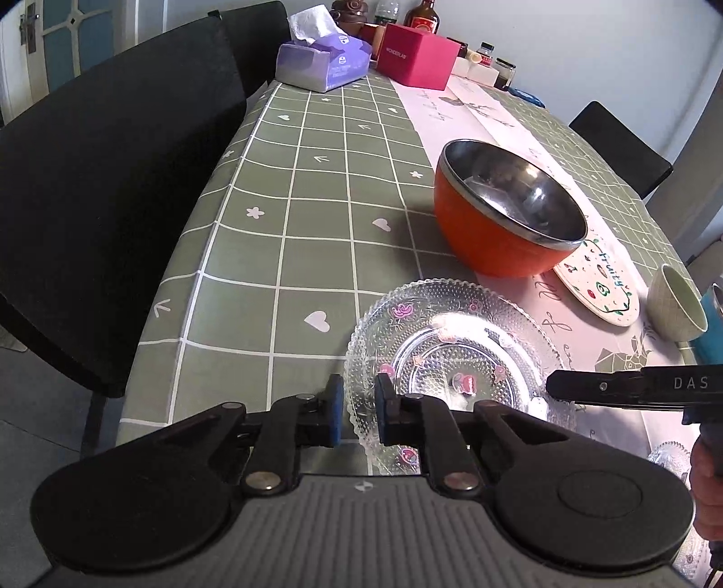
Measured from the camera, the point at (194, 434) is 3.0 in away.
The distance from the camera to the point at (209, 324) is 7.0 in.
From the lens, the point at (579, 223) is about 8.8 in away.
